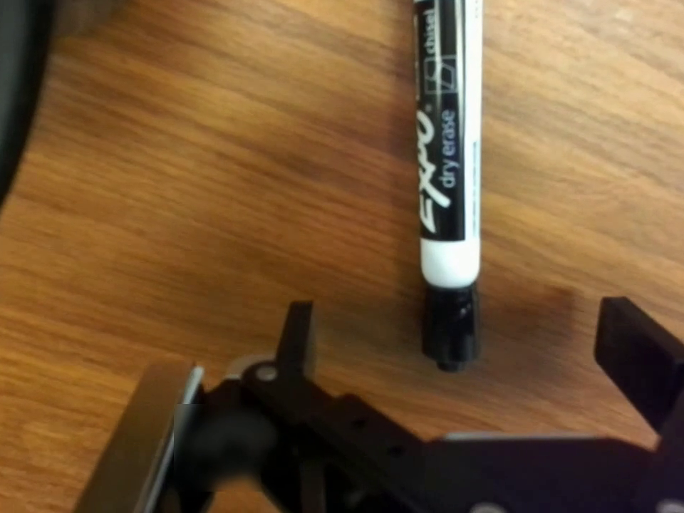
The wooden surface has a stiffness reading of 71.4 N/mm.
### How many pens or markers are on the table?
There is one marker on the table.

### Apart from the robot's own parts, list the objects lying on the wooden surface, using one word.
Marker

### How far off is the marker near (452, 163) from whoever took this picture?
15.7cm

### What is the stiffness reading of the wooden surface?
71.4 N/mm

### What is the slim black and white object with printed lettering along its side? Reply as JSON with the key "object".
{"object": "dry erase marker"}

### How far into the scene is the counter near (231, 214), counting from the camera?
18.1cm

